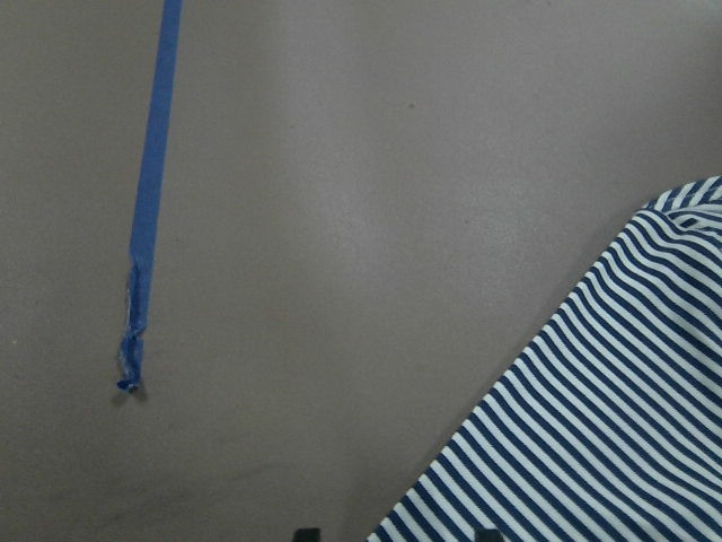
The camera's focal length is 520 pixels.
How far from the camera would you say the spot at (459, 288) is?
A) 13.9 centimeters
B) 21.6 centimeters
B
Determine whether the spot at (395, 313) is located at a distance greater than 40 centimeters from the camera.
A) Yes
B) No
B
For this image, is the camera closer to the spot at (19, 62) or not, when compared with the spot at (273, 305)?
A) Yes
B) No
B
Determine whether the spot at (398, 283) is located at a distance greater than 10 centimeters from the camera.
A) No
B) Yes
B
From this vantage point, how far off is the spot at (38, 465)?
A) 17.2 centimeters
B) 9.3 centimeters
A
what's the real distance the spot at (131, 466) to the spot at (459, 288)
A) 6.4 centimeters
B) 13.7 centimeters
B
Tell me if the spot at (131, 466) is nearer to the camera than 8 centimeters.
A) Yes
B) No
B
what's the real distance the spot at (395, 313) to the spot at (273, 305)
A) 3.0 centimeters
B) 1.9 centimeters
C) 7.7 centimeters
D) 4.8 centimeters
D
